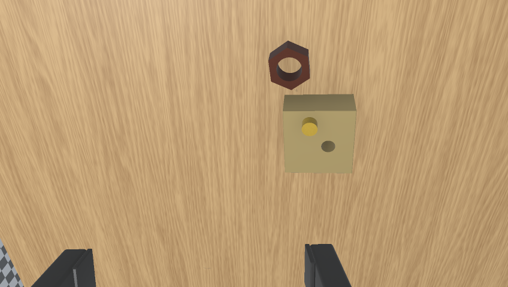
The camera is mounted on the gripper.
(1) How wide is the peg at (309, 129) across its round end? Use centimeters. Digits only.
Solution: 1.3
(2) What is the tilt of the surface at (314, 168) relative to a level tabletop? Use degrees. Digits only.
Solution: 0
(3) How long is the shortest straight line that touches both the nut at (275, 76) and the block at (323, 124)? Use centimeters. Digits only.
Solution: 1.3
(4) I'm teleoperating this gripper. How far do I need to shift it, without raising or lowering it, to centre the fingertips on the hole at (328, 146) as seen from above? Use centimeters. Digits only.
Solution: 9.6
